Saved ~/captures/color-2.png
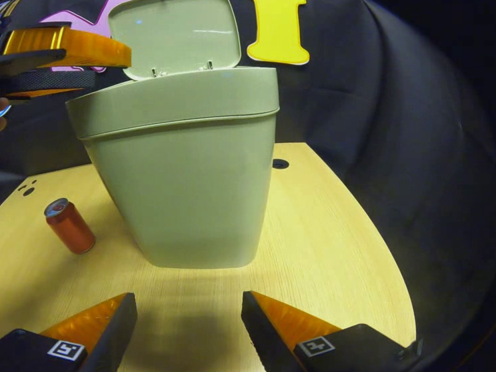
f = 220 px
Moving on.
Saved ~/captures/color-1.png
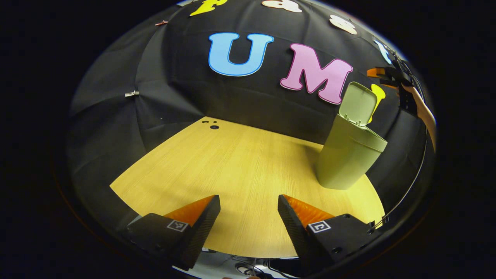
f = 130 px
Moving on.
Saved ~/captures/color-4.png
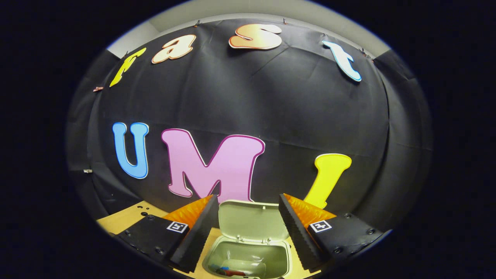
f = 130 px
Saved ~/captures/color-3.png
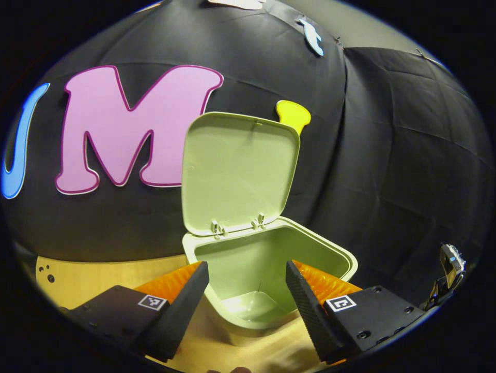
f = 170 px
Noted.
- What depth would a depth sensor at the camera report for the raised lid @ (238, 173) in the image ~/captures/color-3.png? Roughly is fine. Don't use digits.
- two hundred thirty-eight millimetres
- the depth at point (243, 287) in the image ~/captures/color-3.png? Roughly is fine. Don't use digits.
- three hundred forty-nine millimetres
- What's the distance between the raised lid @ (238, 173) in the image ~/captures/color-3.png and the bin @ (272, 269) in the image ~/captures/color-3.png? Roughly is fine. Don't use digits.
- two hundred seventy-one millimetres
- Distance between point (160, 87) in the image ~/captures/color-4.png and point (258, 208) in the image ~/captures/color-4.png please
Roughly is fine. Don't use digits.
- five hundred twenty-six millimetres
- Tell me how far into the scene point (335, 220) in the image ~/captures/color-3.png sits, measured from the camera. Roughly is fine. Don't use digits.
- six hundred eighty-six millimetres
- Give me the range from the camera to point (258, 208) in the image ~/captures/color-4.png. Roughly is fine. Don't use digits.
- two hundred seventeen millimetres
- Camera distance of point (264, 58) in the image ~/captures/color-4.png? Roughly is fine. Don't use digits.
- three hundred three millimetres
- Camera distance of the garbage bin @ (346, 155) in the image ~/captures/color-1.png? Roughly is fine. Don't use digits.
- three hundred eleven millimetres
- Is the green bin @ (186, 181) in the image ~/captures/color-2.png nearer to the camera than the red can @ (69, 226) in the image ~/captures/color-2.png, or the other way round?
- the green bin
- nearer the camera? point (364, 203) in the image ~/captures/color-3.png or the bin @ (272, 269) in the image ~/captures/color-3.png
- the bin @ (272, 269) in the image ~/captures/color-3.png
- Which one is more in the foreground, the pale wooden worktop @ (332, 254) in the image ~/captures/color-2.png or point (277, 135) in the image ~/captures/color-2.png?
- the pale wooden worktop @ (332, 254) in the image ~/captures/color-2.png
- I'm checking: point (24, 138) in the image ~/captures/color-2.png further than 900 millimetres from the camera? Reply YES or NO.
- NO
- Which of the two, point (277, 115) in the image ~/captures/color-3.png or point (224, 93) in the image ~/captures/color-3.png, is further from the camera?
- point (277, 115) in the image ~/captures/color-3.png
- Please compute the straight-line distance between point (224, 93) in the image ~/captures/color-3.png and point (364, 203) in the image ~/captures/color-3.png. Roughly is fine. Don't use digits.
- six hundred eighty-one millimetres
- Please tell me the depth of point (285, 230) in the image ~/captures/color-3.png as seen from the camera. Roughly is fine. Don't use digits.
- two hundred ninety-four millimetres
